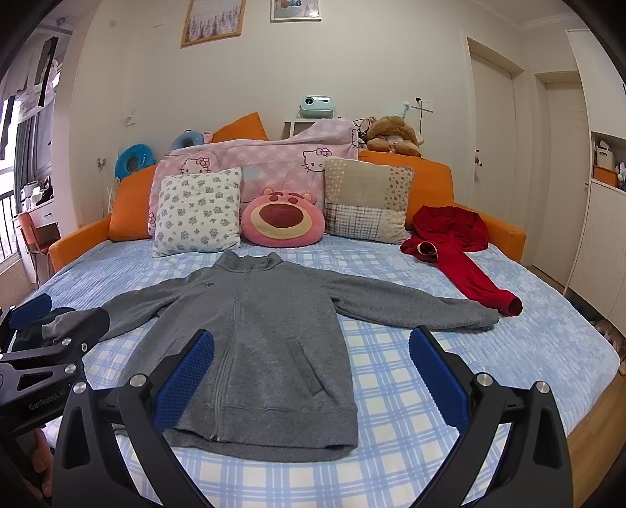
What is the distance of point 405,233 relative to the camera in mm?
1027

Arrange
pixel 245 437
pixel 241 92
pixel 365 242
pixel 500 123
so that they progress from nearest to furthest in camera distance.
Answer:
pixel 245 437 < pixel 365 242 < pixel 241 92 < pixel 500 123

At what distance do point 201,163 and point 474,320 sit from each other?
4.158 ft

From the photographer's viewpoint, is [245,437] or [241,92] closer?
[245,437]

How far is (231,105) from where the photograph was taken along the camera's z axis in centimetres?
119.3

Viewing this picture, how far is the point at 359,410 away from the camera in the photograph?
0.300 meters

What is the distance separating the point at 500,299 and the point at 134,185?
168.2cm

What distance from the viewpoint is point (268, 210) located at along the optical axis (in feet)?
3.100

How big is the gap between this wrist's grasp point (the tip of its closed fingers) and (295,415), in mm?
227

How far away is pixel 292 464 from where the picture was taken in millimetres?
218

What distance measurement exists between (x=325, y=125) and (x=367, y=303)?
3.305 feet

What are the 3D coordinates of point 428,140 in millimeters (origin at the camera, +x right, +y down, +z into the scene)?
(758, -803, 1328)

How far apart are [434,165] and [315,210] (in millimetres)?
752

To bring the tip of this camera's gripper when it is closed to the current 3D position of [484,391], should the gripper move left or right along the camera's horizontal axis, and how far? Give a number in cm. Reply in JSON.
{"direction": "right", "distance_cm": 5.4}

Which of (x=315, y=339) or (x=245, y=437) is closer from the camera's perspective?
(x=245, y=437)

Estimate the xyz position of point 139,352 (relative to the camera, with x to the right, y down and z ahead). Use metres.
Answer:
(-0.360, 0.189, 0.369)

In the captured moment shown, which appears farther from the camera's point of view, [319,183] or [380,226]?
[319,183]

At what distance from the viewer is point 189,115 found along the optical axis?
1181mm

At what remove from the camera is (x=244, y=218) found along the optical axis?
3.189 ft

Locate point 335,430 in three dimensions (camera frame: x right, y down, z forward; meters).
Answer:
(0.026, 0.218, 0.252)

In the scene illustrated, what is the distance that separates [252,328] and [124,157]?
1.617 meters

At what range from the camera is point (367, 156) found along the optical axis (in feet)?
3.800

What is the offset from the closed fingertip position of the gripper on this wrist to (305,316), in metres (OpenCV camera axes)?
(-0.019, 0.078, 0.356)

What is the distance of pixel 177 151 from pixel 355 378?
135.6 cm

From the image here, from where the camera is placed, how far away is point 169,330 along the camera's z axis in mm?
442

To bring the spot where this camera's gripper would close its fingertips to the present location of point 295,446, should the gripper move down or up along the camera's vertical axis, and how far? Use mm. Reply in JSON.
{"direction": "down", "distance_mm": 197}

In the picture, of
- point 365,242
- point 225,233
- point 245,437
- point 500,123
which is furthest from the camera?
point 500,123
